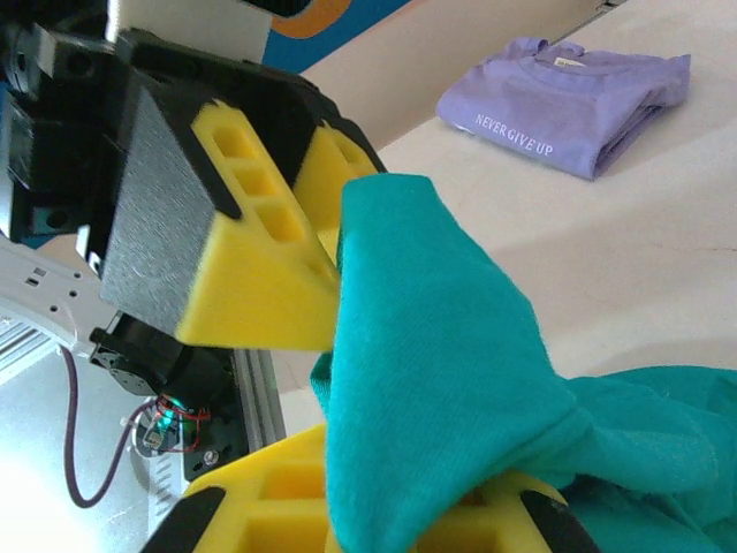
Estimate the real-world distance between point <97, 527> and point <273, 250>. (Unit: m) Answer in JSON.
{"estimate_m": 0.513}
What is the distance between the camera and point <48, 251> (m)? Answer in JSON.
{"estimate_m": 0.651}
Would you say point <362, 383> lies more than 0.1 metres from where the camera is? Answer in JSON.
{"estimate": false}
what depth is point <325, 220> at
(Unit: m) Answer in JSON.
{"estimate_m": 0.146}
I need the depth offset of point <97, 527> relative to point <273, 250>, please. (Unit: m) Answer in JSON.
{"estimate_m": 0.360}
